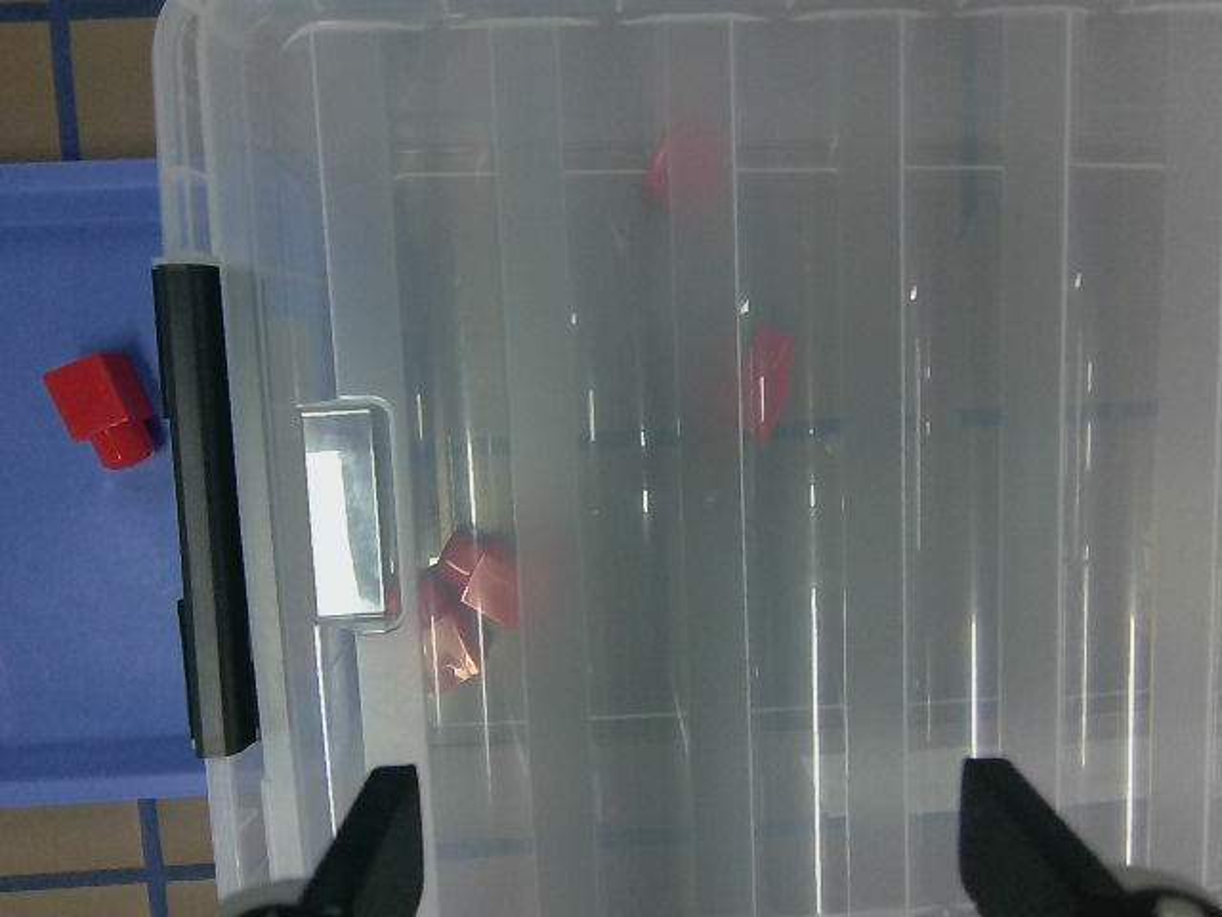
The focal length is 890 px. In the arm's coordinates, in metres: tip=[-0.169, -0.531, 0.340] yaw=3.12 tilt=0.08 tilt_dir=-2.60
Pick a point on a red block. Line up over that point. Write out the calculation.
Red block: pixel (100, 396)
Spot straight below the gripper: (602, 523)
Gap right in the picture ≈ -0.255 m
Gap up in the picture ≈ 0.076 m
Picture right, in the arm's axes = (cos(yaw), sin(yaw)) = (cos(3.12), sin(3.12)) = (-1.000, 0.022)
Picture up, in the arm's axes = (-sin(yaw), cos(yaw)) = (-0.022, -1.000)
Move = gap right × picture right + gap up × picture up = -0.255 × (-1.000, 0.022) + 0.076 × (-0.022, -1.000) = (0.253, -0.082) m
Target = tip + move = (-0.169, -0.531) + (0.253, -0.082) = (0.084, -0.613) m
Length of the move = √(0.253² + (-0.082)²) = 0.266 m
Lined up to begin with (within 0.02 m)? 0.266 ≥ 0.02, so no
